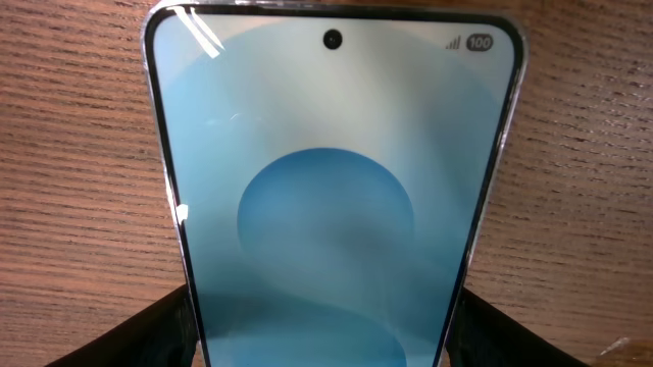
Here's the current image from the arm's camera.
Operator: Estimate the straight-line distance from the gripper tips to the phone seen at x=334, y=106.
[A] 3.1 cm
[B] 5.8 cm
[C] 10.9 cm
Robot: B
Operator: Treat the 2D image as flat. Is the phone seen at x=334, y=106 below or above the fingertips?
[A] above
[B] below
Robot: A
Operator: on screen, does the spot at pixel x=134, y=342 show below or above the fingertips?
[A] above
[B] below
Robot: B
